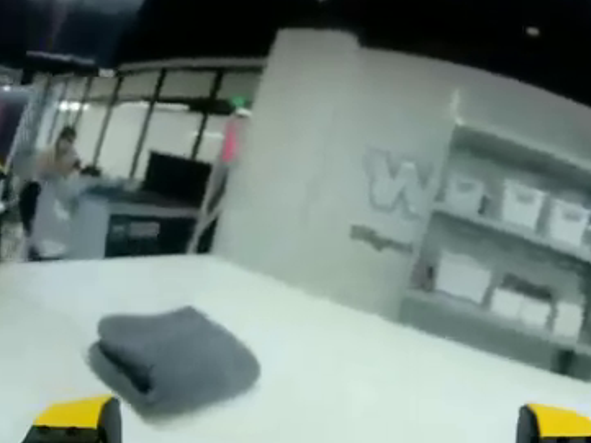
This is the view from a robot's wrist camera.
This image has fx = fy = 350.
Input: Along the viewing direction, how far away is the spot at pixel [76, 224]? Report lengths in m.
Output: 2.30
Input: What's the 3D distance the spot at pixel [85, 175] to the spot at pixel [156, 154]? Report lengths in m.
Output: 1.87
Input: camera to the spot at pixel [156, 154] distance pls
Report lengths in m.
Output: 4.32
